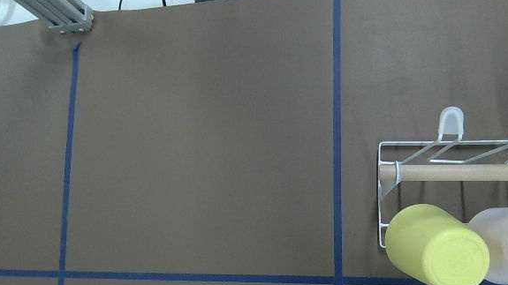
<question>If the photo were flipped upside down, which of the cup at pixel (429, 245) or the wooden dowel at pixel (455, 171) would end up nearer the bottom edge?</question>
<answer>the wooden dowel</answer>
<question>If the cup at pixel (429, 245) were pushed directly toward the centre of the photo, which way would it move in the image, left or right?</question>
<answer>left</answer>
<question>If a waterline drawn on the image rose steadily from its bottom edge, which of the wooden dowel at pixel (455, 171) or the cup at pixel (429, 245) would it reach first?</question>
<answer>the cup</answer>
